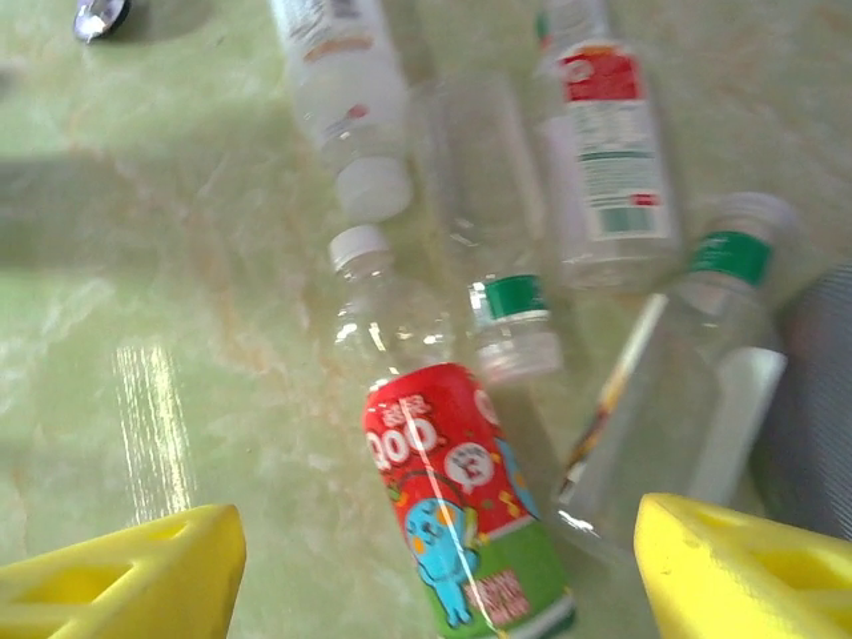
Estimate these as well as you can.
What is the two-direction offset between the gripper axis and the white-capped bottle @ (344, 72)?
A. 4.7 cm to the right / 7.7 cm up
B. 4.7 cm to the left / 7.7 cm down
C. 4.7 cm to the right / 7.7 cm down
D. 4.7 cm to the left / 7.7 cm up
D
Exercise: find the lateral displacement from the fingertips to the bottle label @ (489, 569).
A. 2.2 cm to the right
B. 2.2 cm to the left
A
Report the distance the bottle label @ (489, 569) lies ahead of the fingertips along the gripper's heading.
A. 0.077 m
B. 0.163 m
A
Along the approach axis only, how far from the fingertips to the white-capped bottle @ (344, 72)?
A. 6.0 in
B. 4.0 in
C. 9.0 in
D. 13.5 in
C
